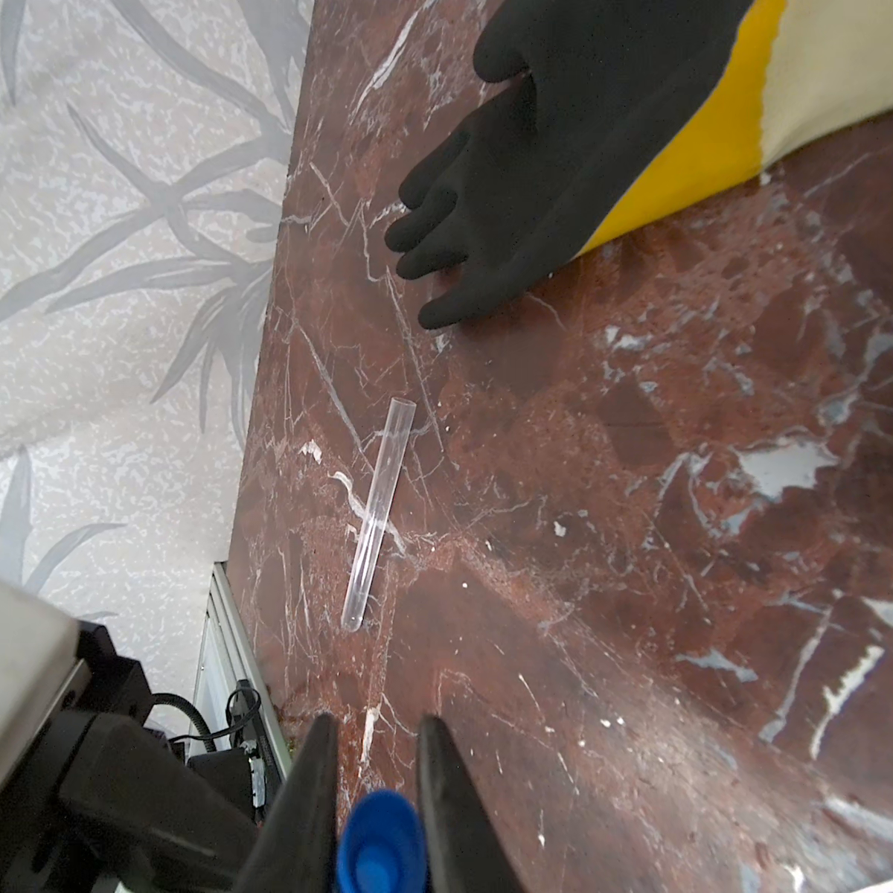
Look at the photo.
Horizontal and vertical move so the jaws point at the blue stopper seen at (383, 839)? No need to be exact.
Right: 1 mm, down: 0 mm.
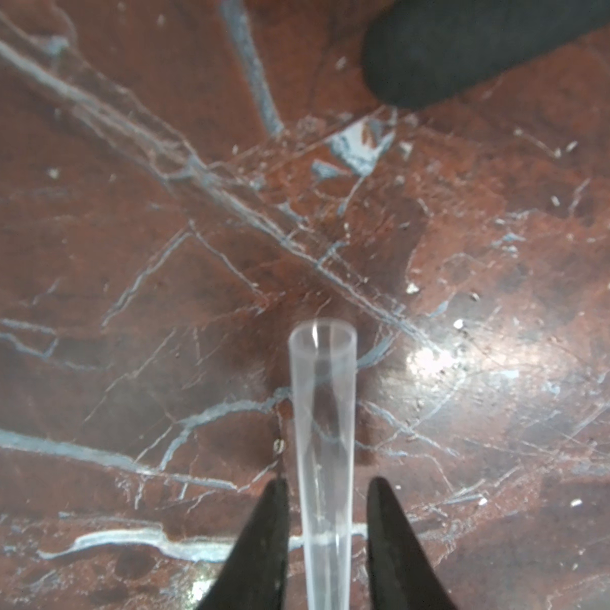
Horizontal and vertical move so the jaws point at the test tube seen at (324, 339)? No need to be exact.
Left: 1 mm, up: 41 mm.
